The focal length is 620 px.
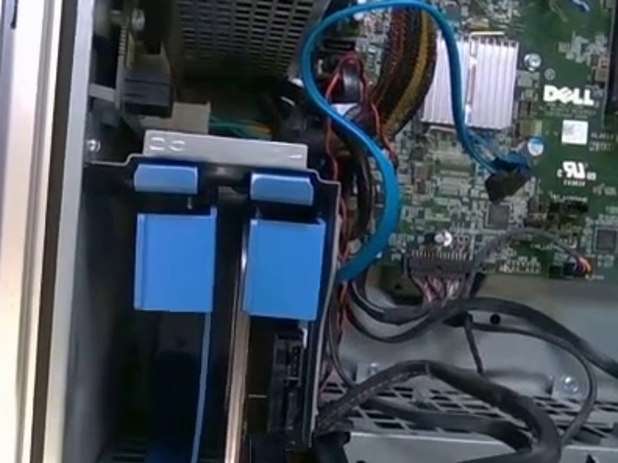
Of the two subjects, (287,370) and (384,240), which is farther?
(384,240)

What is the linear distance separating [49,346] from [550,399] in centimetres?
27.1

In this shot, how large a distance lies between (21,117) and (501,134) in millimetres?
240

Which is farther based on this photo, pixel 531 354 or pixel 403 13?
pixel 531 354

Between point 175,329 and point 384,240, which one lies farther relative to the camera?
point 175,329

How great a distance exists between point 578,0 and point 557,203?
9.7 cm

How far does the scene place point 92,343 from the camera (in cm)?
18.3

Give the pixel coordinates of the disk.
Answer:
(286, 267)

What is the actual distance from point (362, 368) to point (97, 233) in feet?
0.61

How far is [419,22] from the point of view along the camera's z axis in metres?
0.24

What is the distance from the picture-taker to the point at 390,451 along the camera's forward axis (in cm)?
23.0

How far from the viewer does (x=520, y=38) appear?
0.32m

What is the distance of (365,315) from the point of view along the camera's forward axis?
31.7cm

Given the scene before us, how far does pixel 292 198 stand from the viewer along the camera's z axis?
0.17m

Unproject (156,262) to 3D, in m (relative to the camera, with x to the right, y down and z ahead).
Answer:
(-0.041, 0.008, 0.161)

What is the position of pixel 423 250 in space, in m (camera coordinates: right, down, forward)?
(0.056, 0.010, 0.315)

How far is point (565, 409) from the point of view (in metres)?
0.30

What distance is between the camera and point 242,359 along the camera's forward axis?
17.4 centimetres

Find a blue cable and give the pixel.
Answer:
[387,186]
